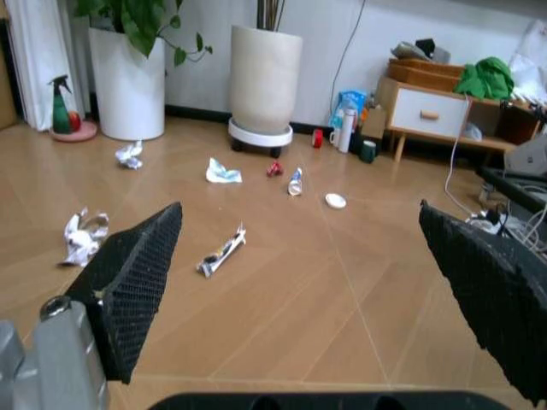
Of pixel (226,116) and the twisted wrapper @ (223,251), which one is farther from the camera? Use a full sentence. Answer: Checking the twisted wrapper @ (223,251) against pixel (226,116), the farther from the camera turns out to be pixel (226,116).
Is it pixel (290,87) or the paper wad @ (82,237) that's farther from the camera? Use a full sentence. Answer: Out of pixel (290,87) and the paper wad @ (82,237), the one further from the camera is pixel (290,87).
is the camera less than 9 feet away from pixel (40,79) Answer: Yes
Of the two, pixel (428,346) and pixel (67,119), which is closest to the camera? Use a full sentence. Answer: Of pixel (428,346) and pixel (67,119), the shallower in depth is pixel (428,346).
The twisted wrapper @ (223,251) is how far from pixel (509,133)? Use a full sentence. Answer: A straight line from pixel (509,133) to the twisted wrapper @ (223,251) would be 7.3 feet long.
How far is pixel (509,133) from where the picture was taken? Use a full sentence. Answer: The depth of pixel (509,133) is 6.4 feet.
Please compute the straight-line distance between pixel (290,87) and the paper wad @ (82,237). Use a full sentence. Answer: Pixel (290,87) and the paper wad @ (82,237) are 3.7 feet apart.
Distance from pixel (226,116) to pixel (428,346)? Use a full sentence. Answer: The actual distance between pixel (428,346) and pixel (226,116) is close to 5.5 feet.
